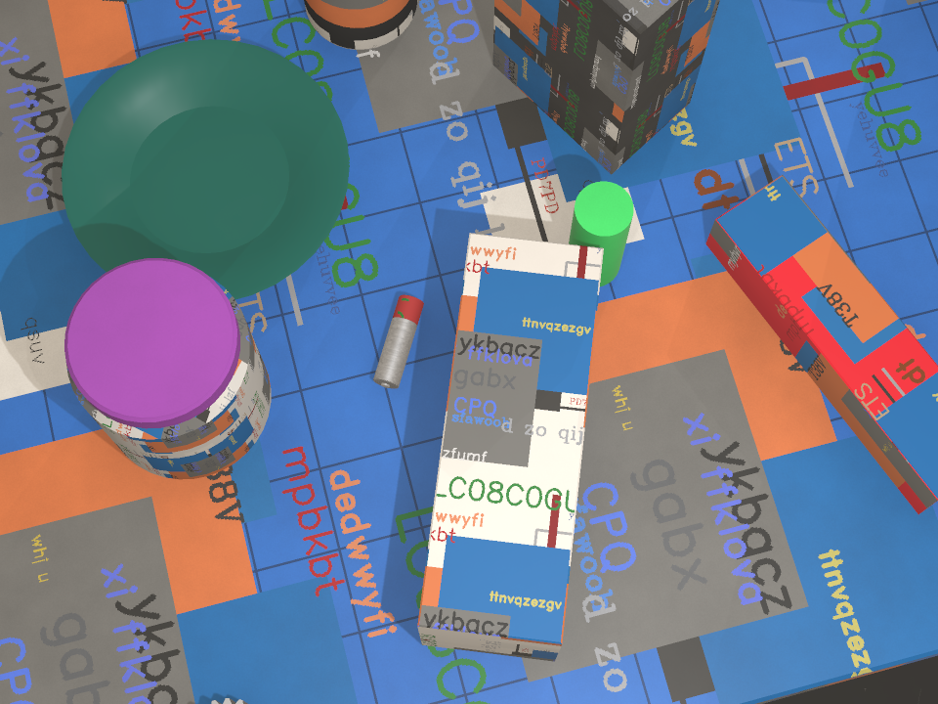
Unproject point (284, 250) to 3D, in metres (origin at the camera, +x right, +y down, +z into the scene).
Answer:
(-0.101, -0.056, 0.880)

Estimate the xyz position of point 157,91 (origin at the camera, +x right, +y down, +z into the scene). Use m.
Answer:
(-0.177, -0.148, 0.911)

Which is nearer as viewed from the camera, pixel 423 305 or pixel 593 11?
pixel 593 11

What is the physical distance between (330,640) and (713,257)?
11.70 inches

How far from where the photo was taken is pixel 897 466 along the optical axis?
835 millimetres

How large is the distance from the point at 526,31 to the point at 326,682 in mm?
358

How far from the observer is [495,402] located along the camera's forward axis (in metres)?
0.791

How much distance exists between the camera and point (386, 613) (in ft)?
2.735

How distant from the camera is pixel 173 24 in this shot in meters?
0.936

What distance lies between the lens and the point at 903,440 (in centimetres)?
82.2

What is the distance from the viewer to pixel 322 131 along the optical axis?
2.951ft

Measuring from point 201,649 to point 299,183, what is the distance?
262 mm

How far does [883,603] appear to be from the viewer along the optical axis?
83.5 cm

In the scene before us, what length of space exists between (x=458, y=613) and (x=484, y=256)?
0.595 feet

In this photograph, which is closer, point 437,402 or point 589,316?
point 589,316

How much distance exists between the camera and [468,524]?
2.536 feet

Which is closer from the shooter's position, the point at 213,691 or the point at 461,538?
the point at 461,538

